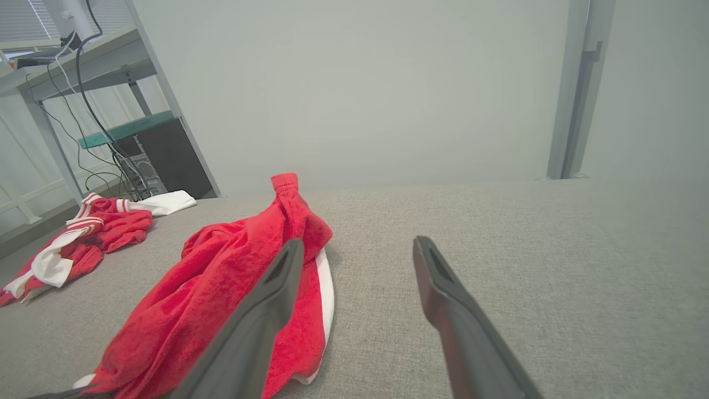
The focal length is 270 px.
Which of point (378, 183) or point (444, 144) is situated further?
point (378, 183)

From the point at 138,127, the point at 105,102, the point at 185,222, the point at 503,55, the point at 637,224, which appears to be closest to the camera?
the point at 637,224

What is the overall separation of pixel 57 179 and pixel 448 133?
264.8cm

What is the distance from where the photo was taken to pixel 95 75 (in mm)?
877

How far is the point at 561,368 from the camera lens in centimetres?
15.2

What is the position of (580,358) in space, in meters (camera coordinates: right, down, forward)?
(0.131, 0.079, 0.154)

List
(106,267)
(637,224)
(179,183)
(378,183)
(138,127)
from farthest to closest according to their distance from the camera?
1. (179,183)
2. (138,127)
3. (378,183)
4. (106,267)
5. (637,224)

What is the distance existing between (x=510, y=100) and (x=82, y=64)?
123.8 cm

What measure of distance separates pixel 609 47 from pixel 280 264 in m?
0.678

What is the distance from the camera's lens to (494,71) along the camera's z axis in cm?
52.3

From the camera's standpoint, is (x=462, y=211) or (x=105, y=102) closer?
(x=462, y=211)

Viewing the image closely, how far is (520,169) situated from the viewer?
60.6 cm

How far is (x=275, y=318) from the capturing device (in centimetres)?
7.8

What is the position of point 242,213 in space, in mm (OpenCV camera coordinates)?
(-171, -14, 422)

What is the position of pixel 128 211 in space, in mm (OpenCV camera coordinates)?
(-383, -19, 460)

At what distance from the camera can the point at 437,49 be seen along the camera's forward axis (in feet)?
1.742

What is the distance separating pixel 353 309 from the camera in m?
0.214

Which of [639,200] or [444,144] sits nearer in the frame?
[639,200]

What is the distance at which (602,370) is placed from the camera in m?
0.146

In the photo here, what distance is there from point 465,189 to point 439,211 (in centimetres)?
8.2

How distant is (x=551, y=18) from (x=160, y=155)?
5.253ft

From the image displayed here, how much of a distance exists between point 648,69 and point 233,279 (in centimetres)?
72.7

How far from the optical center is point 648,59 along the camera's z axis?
44.5 centimetres
